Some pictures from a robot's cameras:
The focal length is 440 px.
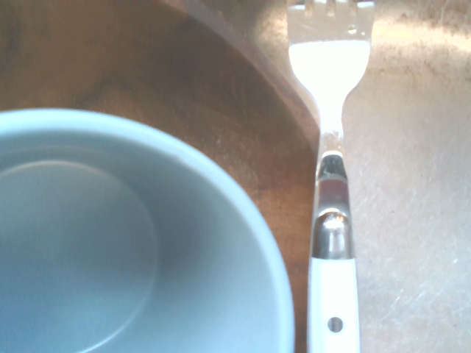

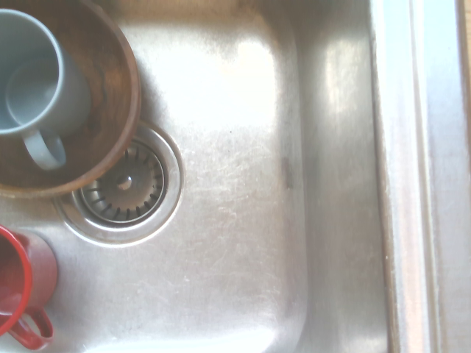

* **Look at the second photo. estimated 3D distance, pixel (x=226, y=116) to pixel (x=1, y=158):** 17.3 cm
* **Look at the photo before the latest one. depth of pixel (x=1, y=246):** 13.5 cm
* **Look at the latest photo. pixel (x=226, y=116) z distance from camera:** 36.6 cm
